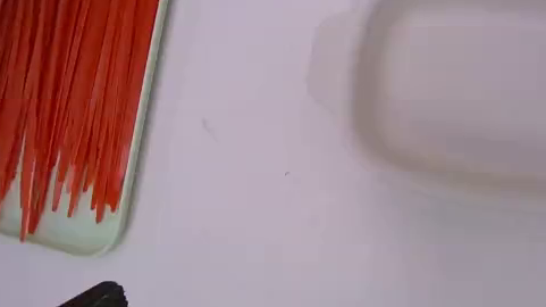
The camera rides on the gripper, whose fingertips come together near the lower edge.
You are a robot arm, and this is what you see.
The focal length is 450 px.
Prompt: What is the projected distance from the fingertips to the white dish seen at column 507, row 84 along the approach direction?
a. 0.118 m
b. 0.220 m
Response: b.

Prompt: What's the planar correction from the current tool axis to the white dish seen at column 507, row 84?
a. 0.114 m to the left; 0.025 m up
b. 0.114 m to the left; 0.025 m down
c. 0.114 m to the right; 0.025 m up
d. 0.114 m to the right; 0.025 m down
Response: d.

